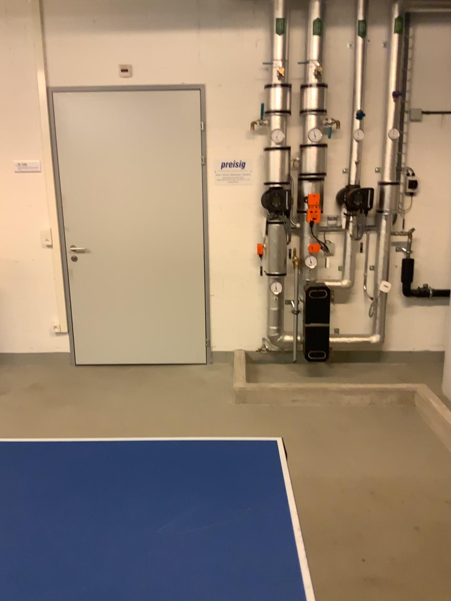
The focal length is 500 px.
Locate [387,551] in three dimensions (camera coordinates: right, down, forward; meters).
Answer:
(0.68, 1.07, 2.08)

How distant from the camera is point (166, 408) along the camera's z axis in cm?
343

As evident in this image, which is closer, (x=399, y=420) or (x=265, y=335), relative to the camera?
(x=399, y=420)

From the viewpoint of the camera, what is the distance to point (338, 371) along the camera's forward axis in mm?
3969

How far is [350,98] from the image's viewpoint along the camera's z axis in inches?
149

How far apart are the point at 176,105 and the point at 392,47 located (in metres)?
1.64

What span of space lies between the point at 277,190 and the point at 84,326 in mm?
1955

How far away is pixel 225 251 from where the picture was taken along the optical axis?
4.07 meters

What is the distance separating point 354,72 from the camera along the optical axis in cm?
374

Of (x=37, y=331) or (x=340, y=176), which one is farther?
(x=37, y=331)

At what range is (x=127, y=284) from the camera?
4133 mm

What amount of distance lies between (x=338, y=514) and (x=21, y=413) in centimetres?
219

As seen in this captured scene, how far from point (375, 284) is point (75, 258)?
8.07ft

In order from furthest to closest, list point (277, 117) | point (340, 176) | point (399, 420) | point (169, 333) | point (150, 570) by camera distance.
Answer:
point (169, 333), point (340, 176), point (277, 117), point (399, 420), point (150, 570)

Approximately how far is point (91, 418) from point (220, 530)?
237cm

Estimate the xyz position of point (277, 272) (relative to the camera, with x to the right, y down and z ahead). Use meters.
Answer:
(0.42, -0.17, 3.94)

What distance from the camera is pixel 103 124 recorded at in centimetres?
385

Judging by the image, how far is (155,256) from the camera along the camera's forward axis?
13.4ft

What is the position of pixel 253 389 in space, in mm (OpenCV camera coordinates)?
(213, 700, 3641)

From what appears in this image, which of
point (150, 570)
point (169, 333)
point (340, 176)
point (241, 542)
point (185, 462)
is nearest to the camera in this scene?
point (150, 570)

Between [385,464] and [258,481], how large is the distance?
1.66 metres

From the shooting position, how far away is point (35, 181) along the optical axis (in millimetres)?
3961

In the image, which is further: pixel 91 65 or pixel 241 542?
pixel 91 65
